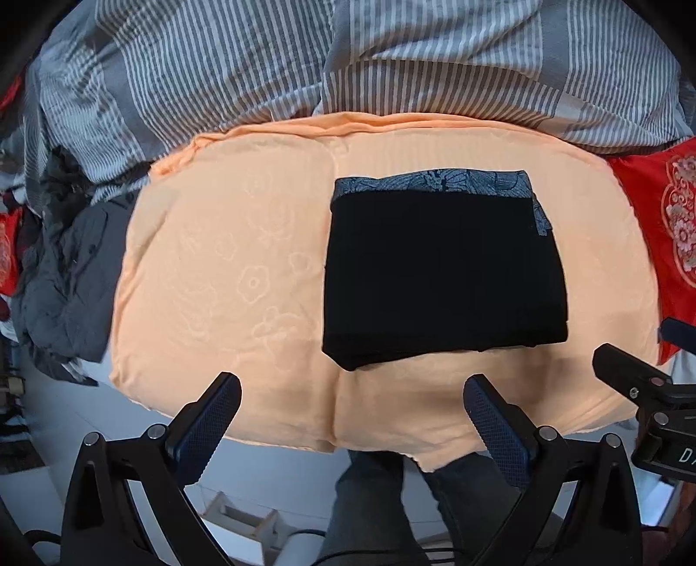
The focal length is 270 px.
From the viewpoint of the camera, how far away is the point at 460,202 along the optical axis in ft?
0.808

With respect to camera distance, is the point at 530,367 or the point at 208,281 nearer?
the point at 530,367

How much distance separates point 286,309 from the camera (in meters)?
0.329

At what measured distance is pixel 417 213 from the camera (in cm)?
25.0

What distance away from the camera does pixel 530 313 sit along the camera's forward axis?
0.690 feet

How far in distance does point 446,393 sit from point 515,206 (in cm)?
22.5

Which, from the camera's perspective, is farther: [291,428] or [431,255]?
[291,428]

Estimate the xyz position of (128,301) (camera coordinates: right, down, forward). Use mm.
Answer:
(-389, 13, 352)

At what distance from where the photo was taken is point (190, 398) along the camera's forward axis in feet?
1.052

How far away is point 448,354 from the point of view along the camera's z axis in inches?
11.25

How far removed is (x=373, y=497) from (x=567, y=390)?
34.3cm

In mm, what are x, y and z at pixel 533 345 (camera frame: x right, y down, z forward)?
(176, 49, 211)

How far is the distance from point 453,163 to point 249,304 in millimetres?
354

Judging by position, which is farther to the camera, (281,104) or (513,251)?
(281,104)

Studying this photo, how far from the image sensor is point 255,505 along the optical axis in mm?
697

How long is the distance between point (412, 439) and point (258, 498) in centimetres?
77.2

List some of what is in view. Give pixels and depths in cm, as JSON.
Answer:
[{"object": "black pants", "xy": [444, 279], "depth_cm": 23.4}, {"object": "orange sheet", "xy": [226, 270], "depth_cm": 34.4}]

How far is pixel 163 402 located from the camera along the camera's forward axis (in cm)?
33.2
